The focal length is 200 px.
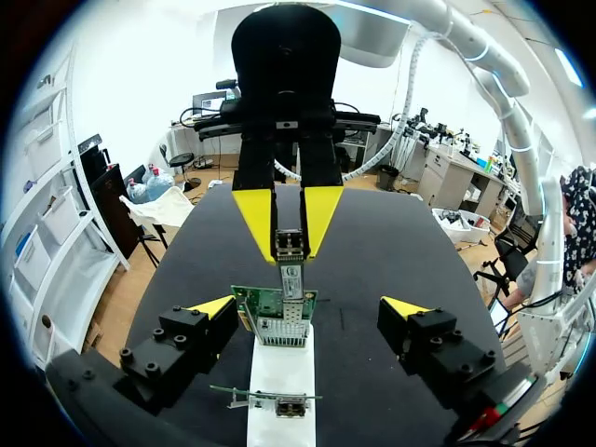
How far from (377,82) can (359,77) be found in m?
0.26

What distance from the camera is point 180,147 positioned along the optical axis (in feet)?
7.45

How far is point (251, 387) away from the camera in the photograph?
175 mm

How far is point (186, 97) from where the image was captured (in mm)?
2031

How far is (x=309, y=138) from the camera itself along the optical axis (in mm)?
123

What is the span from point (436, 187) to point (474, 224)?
2.319 ft

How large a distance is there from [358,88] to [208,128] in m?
2.82

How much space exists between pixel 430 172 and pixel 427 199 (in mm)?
280

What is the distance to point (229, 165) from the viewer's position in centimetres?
260.4

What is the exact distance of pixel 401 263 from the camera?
1.198 ft

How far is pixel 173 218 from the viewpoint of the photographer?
27.29 inches

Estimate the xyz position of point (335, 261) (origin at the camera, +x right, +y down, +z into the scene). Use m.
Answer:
(0.054, 0.063, 0.362)

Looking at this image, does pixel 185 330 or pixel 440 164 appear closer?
pixel 185 330

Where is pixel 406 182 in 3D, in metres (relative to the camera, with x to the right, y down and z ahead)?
(1.350, -0.622, 2.372)

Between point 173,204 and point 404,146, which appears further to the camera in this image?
point 404,146

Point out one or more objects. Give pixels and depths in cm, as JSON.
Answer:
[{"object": "module", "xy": [289, 245], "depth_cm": 10.6}, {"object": "card", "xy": [275, 315], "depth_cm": 16.0}]

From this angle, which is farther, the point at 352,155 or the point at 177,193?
the point at 352,155

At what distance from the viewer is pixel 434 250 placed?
1.302 ft
